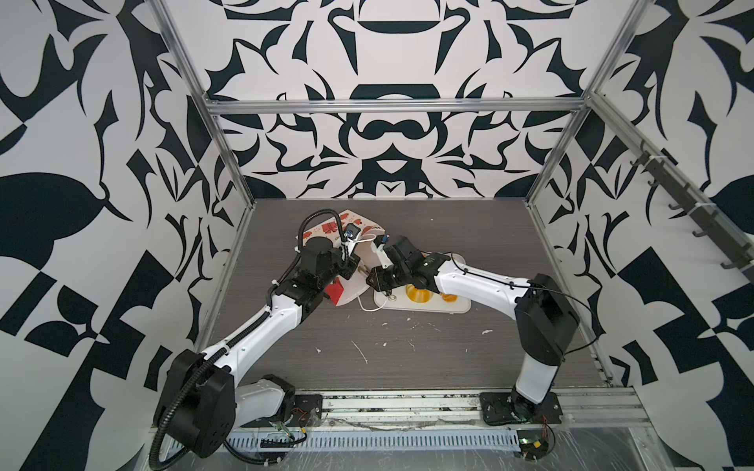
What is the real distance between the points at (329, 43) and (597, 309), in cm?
111.4
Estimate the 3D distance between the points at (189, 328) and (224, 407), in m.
0.585
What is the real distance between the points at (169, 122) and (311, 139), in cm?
41.6
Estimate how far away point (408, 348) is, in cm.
85.8
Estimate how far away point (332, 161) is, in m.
1.136
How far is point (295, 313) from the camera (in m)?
0.562
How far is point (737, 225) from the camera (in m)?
0.556
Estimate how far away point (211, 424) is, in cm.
41.0
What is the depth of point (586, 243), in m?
0.956
